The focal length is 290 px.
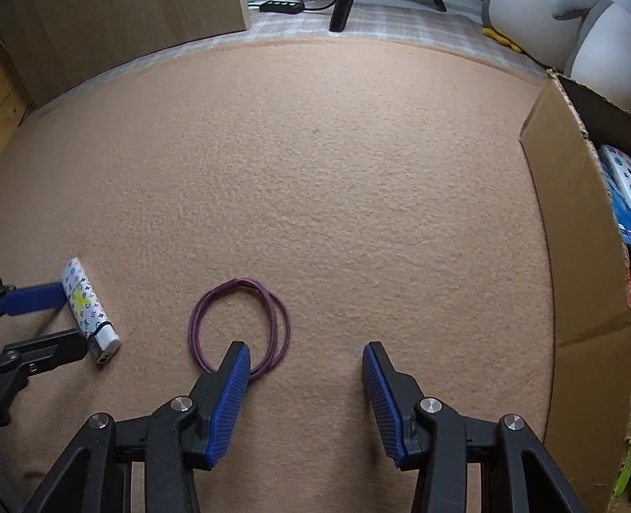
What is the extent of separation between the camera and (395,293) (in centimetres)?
14.4

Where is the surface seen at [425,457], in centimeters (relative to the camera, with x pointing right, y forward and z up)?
(3.0, 6.0, -5.3)

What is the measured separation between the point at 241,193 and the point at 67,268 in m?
0.14

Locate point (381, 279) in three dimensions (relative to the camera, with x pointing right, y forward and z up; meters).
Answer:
(0.034, 0.147, -0.012)

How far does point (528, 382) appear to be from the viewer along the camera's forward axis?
117 millimetres

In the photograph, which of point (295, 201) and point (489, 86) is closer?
point (295, 201)

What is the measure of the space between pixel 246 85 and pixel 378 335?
0.23m

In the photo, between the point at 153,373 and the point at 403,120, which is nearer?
the point at 153,373

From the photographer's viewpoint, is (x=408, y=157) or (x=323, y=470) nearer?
(x=323, y=470)

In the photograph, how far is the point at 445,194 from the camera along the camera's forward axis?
0.529 ft

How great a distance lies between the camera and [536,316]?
0.13 metres

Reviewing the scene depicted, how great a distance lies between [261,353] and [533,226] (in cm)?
18.2

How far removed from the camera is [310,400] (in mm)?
129

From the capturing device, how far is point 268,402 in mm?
130

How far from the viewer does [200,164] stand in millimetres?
189

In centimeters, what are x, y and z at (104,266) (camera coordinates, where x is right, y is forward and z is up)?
(-15.2, 17.0, -0.5)

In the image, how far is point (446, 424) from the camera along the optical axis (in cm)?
6.4

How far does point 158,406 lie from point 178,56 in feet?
1.23

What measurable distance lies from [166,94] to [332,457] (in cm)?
33.2

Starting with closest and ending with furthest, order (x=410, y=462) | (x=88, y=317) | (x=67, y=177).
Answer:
(x=410, y=462), (x=88, y=317), (x=67, y=177)

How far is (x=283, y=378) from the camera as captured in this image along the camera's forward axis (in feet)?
0.44

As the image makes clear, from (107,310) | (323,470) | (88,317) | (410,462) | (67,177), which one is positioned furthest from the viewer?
(67,177)

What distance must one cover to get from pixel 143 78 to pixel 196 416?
0.37 m
